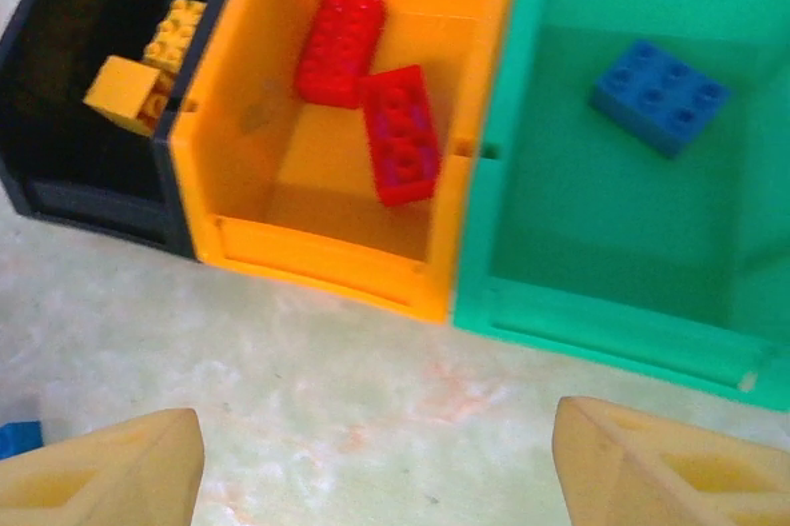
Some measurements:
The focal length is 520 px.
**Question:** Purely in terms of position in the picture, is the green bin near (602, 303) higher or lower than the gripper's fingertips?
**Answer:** higher

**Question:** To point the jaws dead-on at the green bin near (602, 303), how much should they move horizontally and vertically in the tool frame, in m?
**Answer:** right: 0.08 meters, then down: 0.03 meters

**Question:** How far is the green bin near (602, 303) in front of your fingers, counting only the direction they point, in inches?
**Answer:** 3 inches

